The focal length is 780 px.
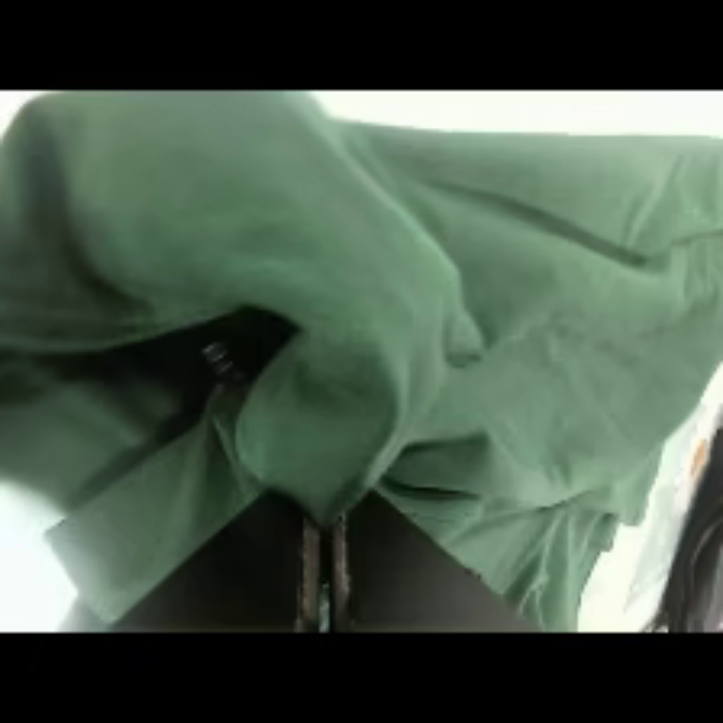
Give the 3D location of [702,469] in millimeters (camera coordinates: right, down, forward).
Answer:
(324, 85, 688)

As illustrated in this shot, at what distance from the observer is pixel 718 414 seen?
67.3 cm

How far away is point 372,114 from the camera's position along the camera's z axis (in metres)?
0.228

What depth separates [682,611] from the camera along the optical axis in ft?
2.405

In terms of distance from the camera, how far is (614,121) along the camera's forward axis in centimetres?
35.6

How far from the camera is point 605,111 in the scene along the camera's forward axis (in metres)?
0.346

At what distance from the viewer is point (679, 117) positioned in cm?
41.7

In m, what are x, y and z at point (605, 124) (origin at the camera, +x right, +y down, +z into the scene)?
(0.121, -0.113, 0.349)

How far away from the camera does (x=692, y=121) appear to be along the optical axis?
432mm

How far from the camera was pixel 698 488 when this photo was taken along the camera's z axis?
70.3cm

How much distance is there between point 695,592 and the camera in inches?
28.68
